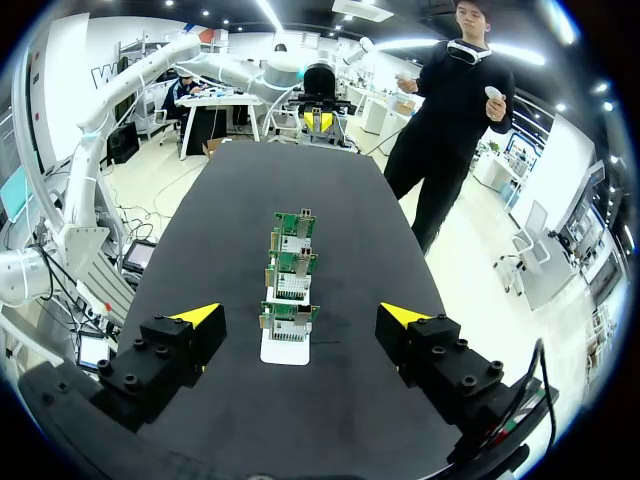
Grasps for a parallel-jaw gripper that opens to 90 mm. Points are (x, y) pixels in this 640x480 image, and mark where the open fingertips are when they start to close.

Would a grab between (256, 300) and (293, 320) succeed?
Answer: No

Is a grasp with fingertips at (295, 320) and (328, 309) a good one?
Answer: No

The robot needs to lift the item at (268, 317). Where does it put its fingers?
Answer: [[256, 303], [322, 324]]

